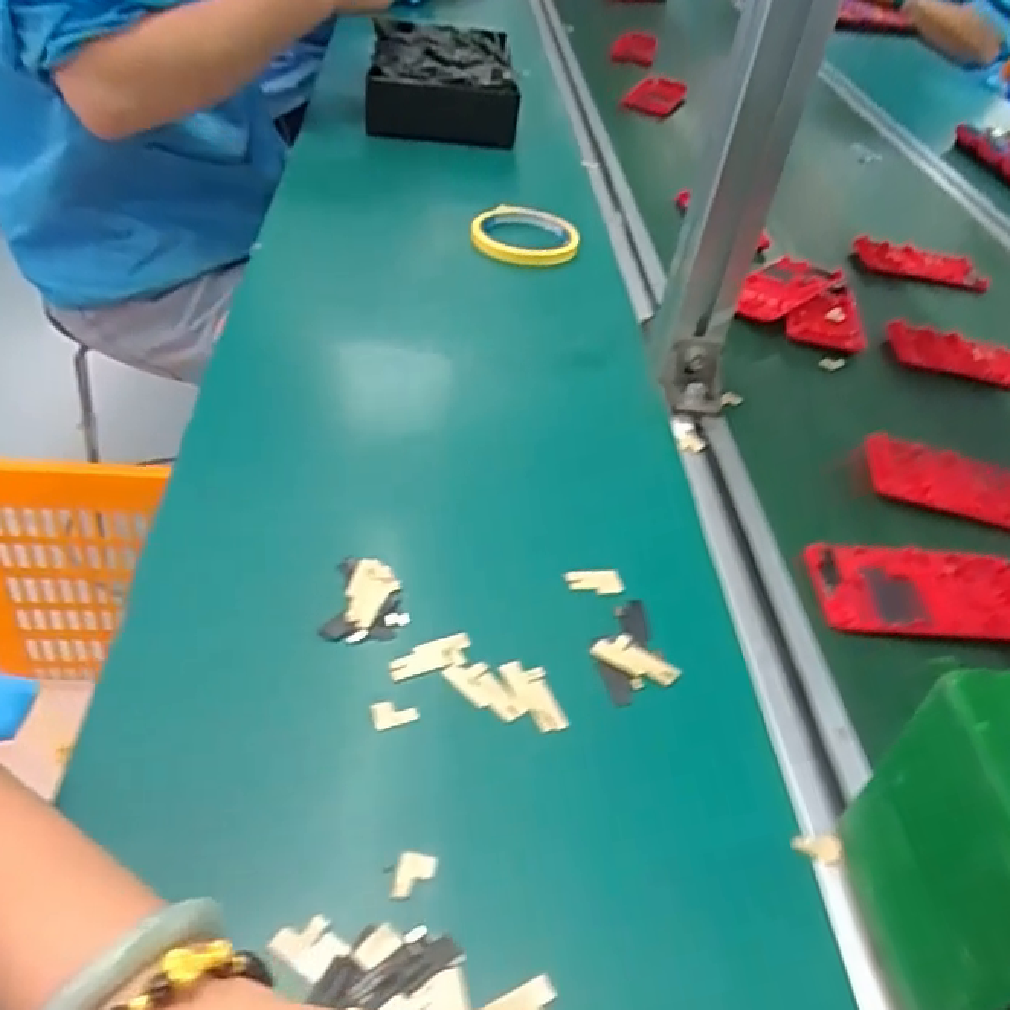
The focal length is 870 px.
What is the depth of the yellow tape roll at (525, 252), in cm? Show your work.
Endpoints: (470, 226), (578, 248)
Actual span ≈ 9.6 cm
Apparent span = √((578 − 470)² + (248 − 226)²) = 110 px
Depth = focal length × actual span / apparent span = 870 × 9.6 / 110 = 75.9 cm
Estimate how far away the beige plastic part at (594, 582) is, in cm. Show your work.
Endpoints: (565, 582), (623, 582)
Actual span ≈ 3.1 cm
Apparent span = 623 − 565 = 58 px
Depth = focal length × actual span / apparent span = 870 × 3.1 / 58 = 46.5 cm
